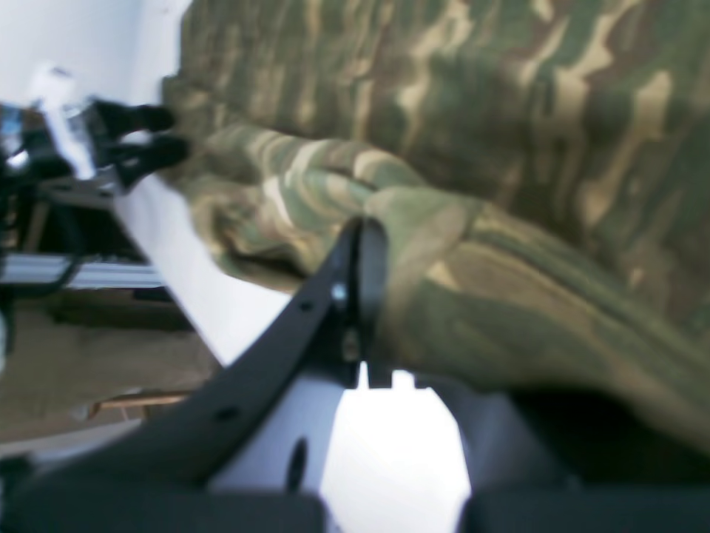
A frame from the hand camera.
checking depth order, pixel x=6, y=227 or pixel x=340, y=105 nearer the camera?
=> pixel x=340, y=105
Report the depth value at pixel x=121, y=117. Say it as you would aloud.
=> fifty-one centimetres
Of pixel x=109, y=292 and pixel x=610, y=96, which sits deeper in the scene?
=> pixel x=109, y=292
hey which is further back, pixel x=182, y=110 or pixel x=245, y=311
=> pixel x=182, y=110
